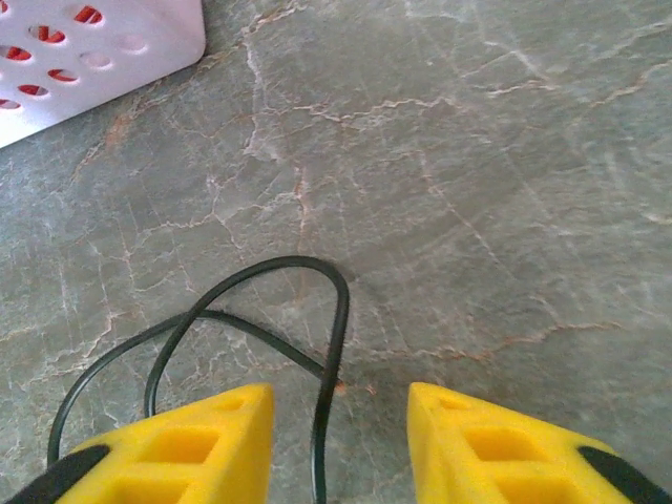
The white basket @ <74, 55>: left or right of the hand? Left, no doubt.
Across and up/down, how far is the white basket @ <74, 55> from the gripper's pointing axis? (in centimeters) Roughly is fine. Move 8 centimeters to the left and 7 centimeters up.
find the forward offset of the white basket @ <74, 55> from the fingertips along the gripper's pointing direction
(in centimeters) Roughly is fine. That'd be 7 centimeters.
